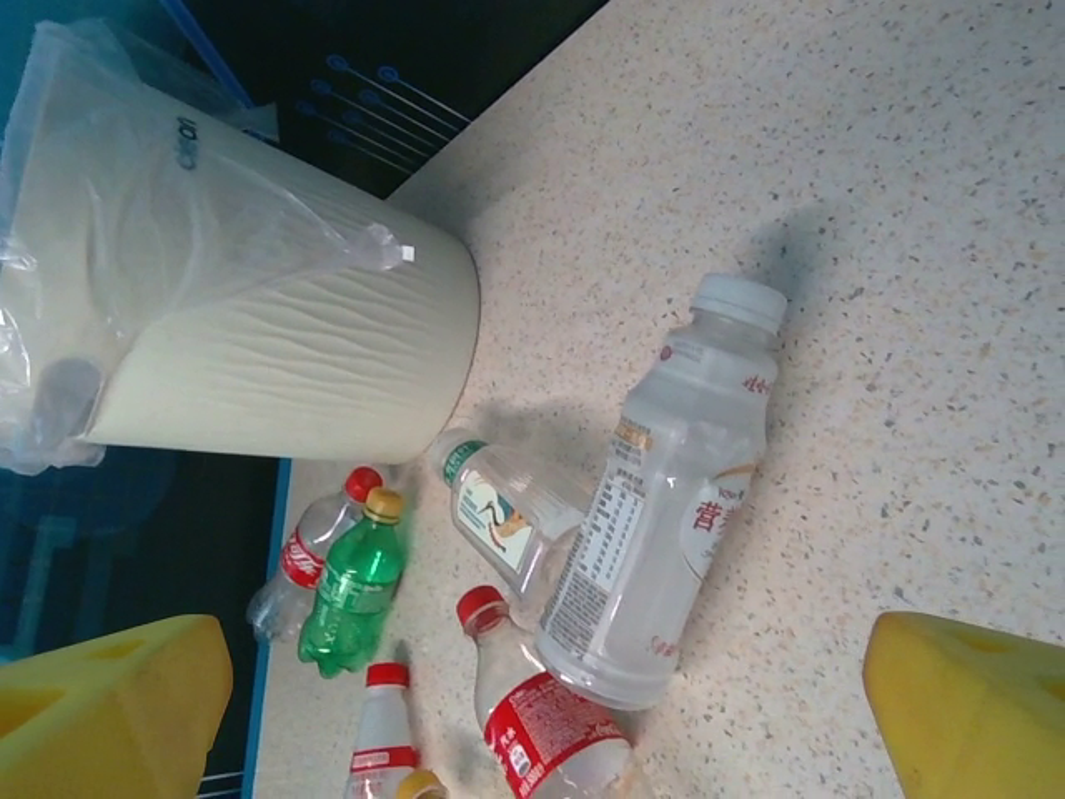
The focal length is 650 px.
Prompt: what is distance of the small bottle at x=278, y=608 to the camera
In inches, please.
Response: 24.9 in

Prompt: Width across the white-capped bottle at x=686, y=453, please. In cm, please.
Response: 5.7 cm

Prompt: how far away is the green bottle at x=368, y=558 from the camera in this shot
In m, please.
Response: 0.525 m

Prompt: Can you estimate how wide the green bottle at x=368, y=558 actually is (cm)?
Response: 5.9 cm

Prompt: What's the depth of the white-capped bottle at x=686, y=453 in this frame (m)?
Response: 0.274 m

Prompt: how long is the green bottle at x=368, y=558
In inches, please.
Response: 6.5 in

